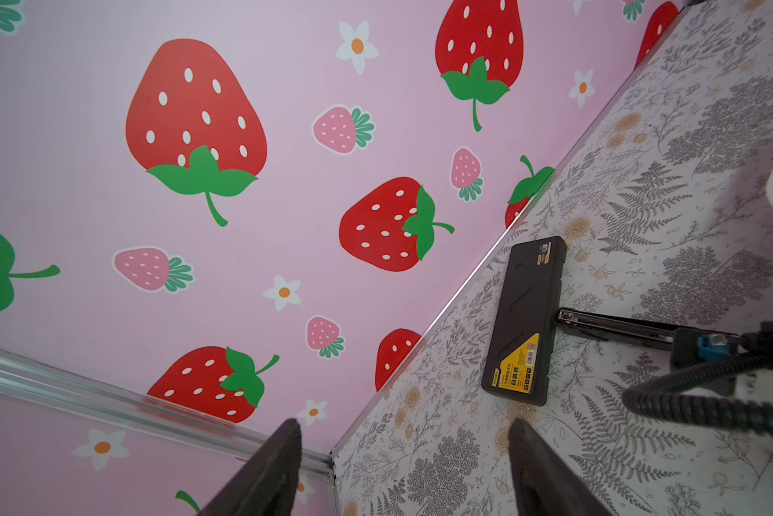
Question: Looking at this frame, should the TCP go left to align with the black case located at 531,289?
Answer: nope

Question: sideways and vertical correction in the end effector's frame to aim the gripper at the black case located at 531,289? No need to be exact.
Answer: In gripper coordinates, pointing the fingers straight at the black case located at 531,289 calls for a shift of 20 centimeters to the right and 15 centimeters down.

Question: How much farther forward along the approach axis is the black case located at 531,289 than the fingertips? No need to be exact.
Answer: Along where the gripper points, the separation between its tips and the black case located at 531,289 is 34 centimeters.

